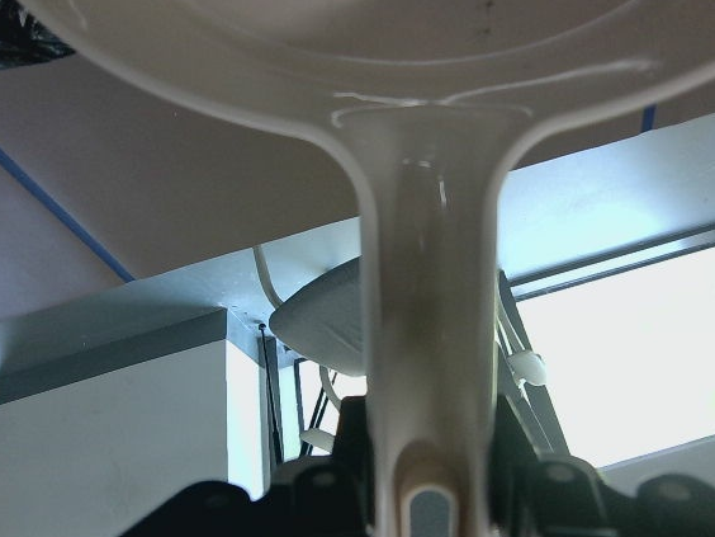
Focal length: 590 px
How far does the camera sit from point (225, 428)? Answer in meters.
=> 1.582
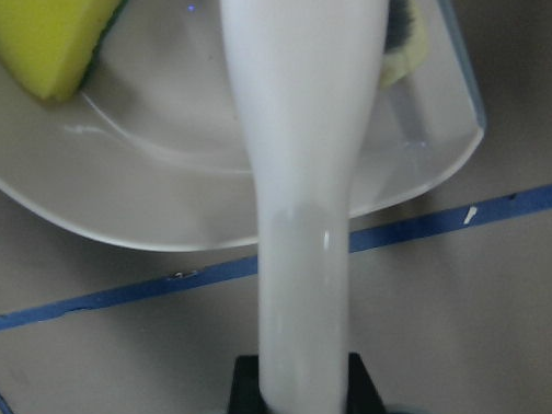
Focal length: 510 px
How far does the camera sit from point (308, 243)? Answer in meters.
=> 0.125
